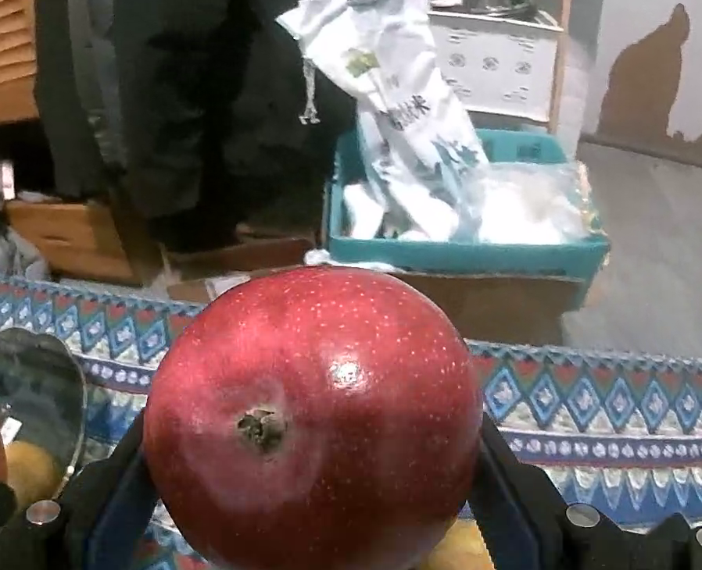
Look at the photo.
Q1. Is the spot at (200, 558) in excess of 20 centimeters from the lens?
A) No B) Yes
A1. B

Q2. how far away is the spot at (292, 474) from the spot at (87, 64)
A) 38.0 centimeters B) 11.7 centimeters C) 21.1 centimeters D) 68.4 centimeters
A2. D

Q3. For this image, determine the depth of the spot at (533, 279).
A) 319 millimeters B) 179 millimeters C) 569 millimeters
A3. C

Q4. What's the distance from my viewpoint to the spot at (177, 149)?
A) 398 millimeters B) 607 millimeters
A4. B

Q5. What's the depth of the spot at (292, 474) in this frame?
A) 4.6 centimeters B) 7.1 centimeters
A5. B

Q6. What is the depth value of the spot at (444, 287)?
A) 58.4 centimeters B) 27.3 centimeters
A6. A

